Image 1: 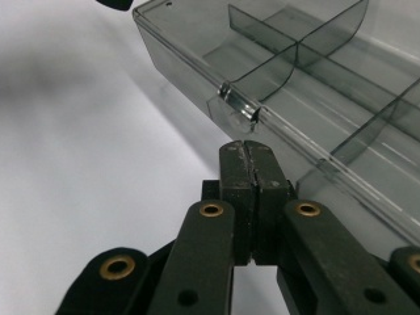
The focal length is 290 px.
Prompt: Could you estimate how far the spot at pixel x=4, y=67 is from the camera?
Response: 23.5 centimetres

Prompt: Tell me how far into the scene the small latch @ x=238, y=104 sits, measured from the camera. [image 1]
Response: 10.4 centimetres

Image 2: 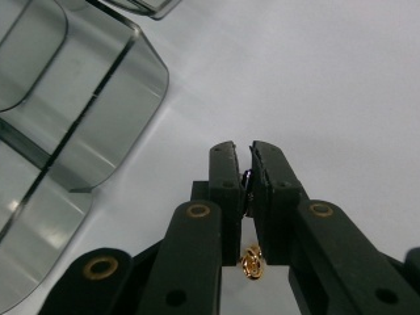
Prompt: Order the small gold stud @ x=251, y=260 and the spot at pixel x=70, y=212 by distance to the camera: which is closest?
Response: the small gold stud @ x=251, y=260

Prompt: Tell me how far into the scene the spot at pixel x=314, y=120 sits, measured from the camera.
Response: 12.2 centimetres

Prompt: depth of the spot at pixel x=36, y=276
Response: 13.6 centimetres

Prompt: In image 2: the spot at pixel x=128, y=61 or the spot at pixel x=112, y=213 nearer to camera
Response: the spot at pixel x=128, y=61

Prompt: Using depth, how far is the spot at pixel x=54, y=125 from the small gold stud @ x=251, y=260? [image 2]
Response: 11.0 centimetres

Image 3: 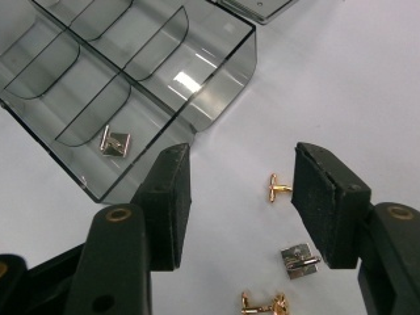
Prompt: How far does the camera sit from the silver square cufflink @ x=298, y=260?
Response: 15.3 centimetres

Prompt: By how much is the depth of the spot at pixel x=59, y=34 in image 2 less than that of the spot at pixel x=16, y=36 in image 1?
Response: 11.7 centimetres

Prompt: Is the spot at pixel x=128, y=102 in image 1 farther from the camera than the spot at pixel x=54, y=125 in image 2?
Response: yes

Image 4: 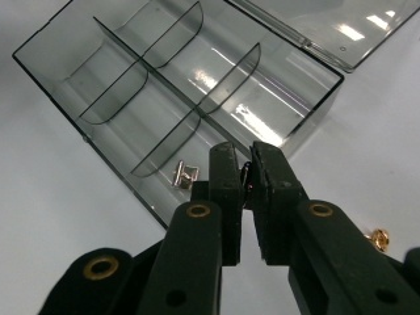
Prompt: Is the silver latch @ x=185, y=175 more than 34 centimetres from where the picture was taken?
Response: no

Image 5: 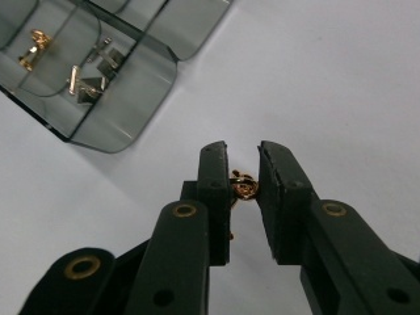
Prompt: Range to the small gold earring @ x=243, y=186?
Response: 9.0 centimetres

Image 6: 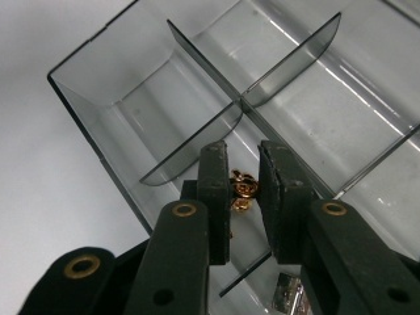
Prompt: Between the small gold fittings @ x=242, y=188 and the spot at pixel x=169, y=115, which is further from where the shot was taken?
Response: the spot at pixel x=169, y=115

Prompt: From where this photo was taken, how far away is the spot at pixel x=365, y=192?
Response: 12.6 centimetres

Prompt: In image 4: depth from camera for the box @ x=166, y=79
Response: 20.2 centimetres

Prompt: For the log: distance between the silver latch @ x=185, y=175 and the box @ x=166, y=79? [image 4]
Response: 6.9 centimetres

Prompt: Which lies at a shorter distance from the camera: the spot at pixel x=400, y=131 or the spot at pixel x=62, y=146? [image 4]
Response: the spot at pixel x=400, y=131

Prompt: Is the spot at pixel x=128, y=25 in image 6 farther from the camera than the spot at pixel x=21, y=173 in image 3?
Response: no

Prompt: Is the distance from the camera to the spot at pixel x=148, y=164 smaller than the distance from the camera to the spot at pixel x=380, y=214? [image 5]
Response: no

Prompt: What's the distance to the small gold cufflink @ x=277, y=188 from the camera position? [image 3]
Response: 16.5 centimetres

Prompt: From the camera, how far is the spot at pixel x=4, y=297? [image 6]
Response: 16.4 centimetres

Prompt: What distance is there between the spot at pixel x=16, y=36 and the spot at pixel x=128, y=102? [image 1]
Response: 15.9 centimetres

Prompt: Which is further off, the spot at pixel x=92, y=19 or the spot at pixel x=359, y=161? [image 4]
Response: the spot at pixel x=92, y=19

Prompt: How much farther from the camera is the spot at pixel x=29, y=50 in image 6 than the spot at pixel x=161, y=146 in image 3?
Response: 5.2 centimetres

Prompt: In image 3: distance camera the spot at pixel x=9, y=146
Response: 21.6 centimetres

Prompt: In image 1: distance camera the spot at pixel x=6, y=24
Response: 27.7 centimetres

